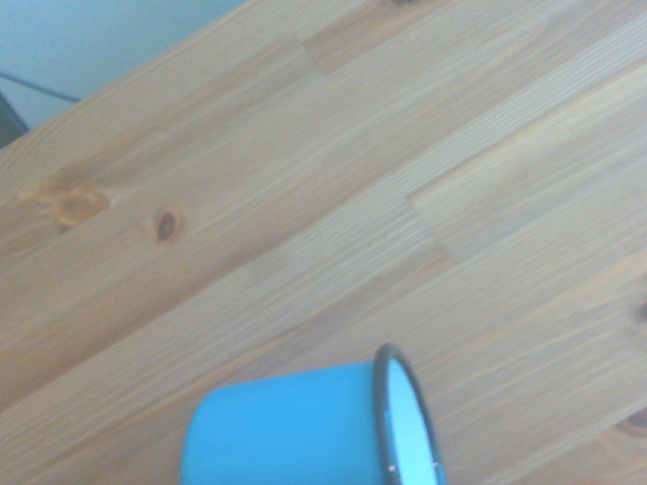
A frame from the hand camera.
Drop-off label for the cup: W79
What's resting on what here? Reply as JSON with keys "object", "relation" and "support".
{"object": "blue mug", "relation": "on", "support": "wooden table"}
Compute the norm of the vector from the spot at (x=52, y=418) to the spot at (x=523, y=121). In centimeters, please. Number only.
28.5
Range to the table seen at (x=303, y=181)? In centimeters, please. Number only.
33.4
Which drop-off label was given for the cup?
The cup's drop-off label is W79.
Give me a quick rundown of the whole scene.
A blue cup with a dark rim is at the bottom of the frame, partly cut off, with its opening facing right. It's on a light wooden surface with visible grain and several knots. Past the edge at the top left there's a pale bluish area with a thin dark line across it.
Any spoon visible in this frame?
No, there's no spoon in view.
